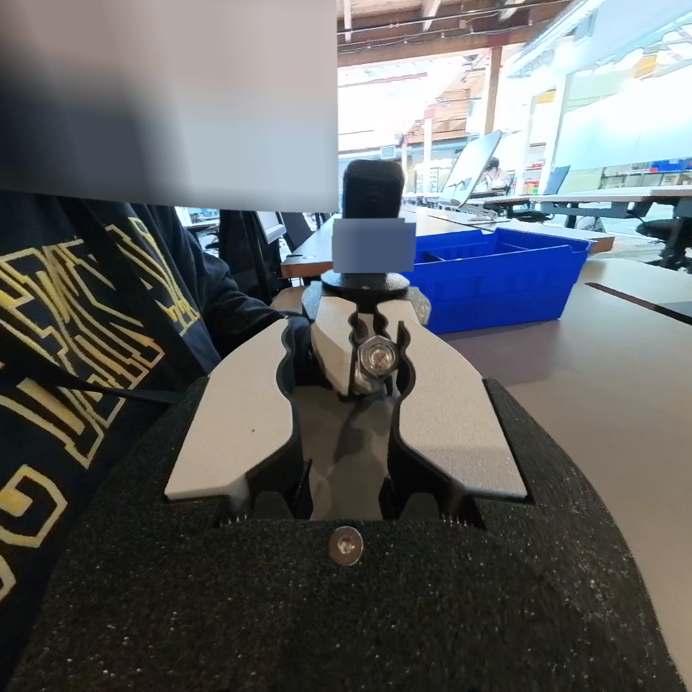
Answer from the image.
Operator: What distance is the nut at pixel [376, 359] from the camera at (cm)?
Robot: Depth: 13.1 centimetres.
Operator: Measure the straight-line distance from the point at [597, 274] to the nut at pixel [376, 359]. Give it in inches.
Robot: About 25.9 inches, straight-line.
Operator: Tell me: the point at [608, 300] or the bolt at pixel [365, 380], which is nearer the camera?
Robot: The closer one is the bolt at pixel [365, 380].
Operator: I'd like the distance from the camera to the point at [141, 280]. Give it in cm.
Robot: Looks like 19.9 centimetres.
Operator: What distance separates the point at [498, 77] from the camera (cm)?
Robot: The point at [498, 77] sits about 476.0 centimetres away.
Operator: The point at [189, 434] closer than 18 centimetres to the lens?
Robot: yep
